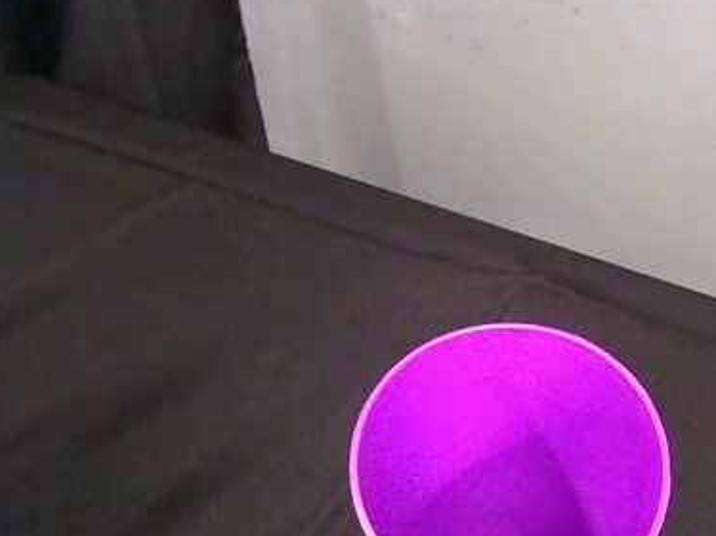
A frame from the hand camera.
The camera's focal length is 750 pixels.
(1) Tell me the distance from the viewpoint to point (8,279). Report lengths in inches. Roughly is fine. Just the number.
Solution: 19
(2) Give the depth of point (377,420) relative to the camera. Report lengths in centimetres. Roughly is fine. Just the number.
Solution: 16
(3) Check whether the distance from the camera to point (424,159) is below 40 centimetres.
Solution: no
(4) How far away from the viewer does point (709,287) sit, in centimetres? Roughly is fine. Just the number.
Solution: 69
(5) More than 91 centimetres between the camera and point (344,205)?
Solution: no
